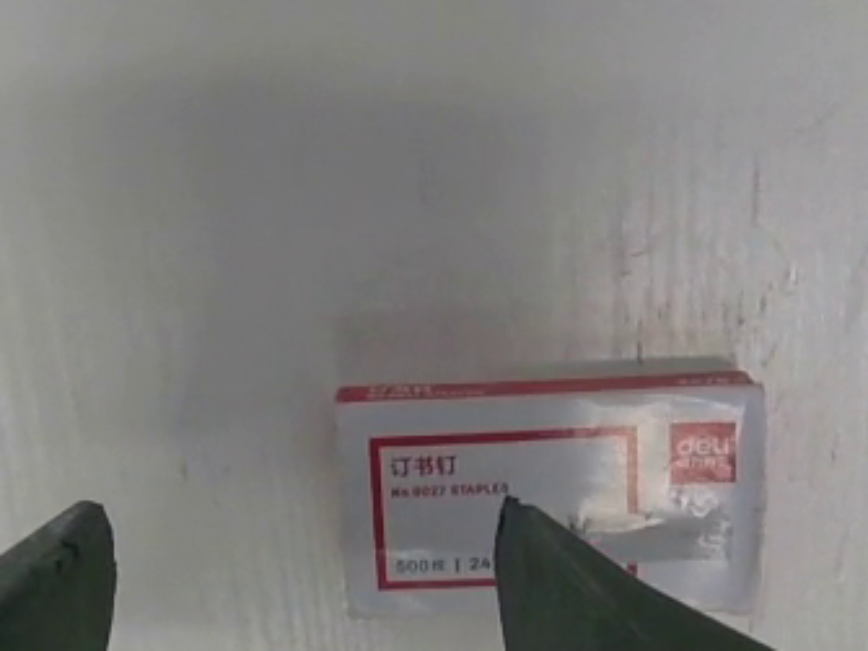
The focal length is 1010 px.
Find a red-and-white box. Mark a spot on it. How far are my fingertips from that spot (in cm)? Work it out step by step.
Where the fingertips would meet: at (305, 521), depth: about 14.9 cm
Red-and-white box: at (641, 457), depth: about 16.3 cm
Ahead = object depth - fingertip depth = 16.3 - 14.9 = 1.4 cm
Right of the fingertips: about 5.4 cm
Down from the fingertips: about -0.9 cm
Total distance = sqrt(ahead^2 + right^2 + down^2) = sqrt(1.4^2 + 5.4^2 + (-0.9)^2) = 5.7 cm
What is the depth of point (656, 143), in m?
0.16
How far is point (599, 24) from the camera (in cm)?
15.8
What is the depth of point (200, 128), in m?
0.17
